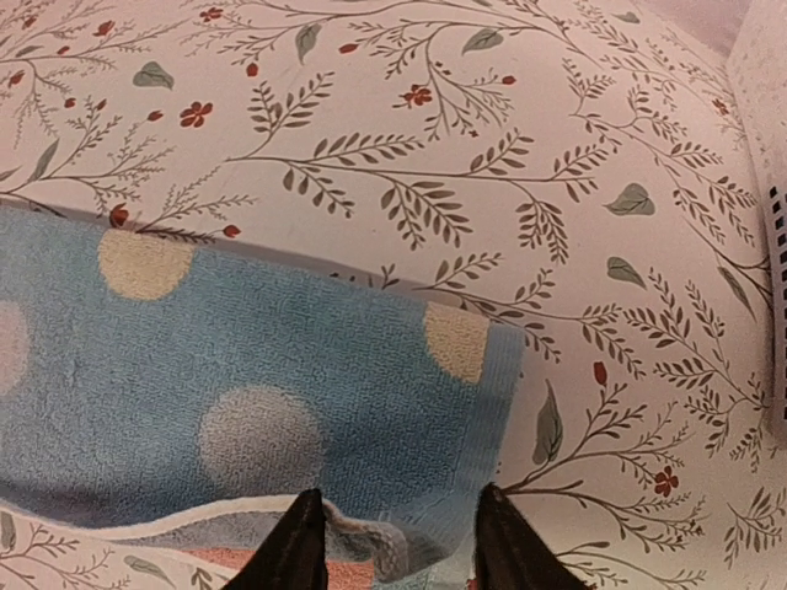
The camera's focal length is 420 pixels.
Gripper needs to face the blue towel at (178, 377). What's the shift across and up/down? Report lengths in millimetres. Left: 80 mm and up: 1 mm
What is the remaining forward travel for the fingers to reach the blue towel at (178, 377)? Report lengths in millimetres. Approximately 49 mm
